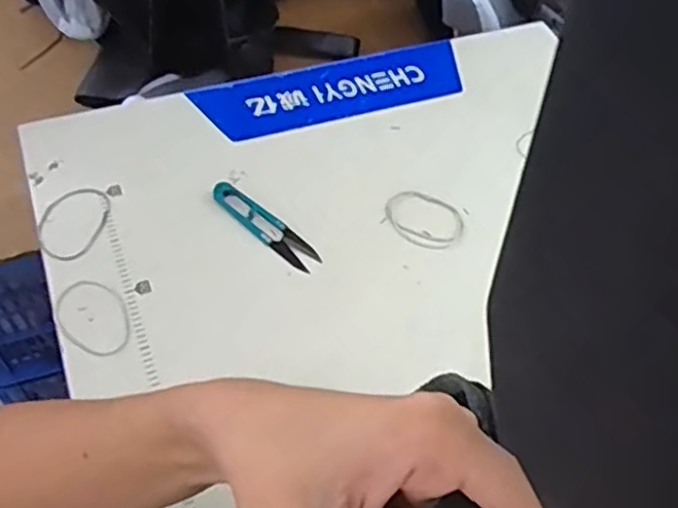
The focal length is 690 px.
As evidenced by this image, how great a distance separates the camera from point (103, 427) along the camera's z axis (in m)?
0.295

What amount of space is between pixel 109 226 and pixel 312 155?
19.1 cm

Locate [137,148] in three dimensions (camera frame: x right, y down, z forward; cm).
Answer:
(-17.2, -9.0, 58.4)

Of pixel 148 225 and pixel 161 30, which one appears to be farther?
pixel 161 30

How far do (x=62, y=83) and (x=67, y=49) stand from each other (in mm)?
46

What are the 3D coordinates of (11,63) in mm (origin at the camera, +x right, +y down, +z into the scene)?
(-409, -238, 857)

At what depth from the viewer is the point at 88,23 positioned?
76.4cm

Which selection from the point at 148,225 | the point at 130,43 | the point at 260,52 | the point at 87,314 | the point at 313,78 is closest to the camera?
the point at 87,314

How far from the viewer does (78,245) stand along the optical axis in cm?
52.0

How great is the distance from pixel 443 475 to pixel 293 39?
0.783m

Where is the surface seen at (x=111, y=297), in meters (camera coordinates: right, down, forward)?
(-0.166, 0.032, 0.499)

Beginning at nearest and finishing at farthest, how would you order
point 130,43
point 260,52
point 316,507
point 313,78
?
point 316,507 < point 313,78 < point 130,43 < point 260,52

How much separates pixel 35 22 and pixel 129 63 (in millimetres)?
239

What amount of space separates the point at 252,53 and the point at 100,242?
0.369 meters

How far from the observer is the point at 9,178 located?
754mm

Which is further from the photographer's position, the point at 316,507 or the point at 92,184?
the point at 92,184

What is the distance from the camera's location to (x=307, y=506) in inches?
8.42

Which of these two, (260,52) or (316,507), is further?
(260,52)

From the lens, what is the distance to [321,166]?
2.062ft

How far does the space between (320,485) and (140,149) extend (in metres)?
0.434

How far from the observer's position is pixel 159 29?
2.264 ft

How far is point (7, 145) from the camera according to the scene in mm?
778

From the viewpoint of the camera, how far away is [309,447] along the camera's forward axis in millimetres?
222
